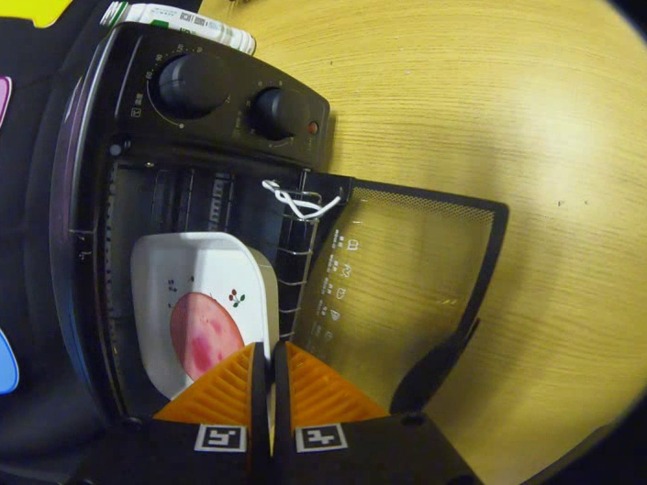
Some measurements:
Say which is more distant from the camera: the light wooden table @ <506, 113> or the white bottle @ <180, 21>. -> The white bottle.
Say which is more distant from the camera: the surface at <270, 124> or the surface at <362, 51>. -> The surface at <362, 51>.
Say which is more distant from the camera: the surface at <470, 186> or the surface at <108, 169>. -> The surface at <470, 186>.
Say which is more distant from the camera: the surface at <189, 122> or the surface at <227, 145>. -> The surface at <227, 145>.
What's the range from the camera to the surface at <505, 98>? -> 16.2 centimetres.
